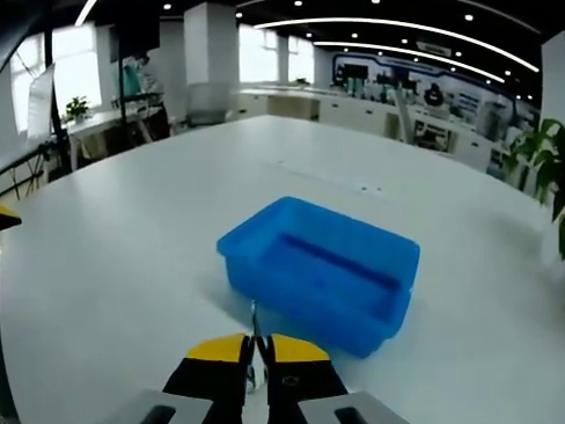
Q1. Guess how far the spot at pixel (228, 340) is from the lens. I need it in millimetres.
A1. Maybe 90 millimetres.

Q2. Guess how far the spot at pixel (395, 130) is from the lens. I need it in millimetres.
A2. Maybe 2578 millimetres.

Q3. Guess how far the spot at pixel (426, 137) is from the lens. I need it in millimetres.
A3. Maybe 3715 millimetres.

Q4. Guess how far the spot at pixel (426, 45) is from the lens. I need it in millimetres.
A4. Maybe 3405 millimetres.

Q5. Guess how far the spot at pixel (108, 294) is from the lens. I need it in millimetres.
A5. Maybe 204 millimetres.

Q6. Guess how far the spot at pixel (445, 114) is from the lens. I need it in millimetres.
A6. Maybe 3277 millimetres.

